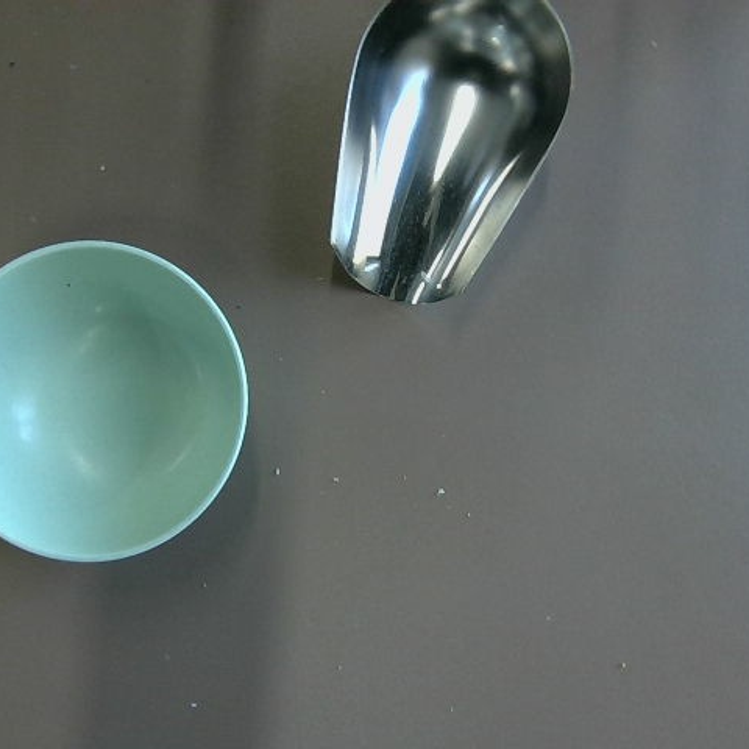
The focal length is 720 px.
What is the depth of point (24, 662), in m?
0.355
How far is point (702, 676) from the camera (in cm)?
35.2
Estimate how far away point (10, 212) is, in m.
0.360
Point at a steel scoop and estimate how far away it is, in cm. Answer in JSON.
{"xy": [448, 141], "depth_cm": 33.8}
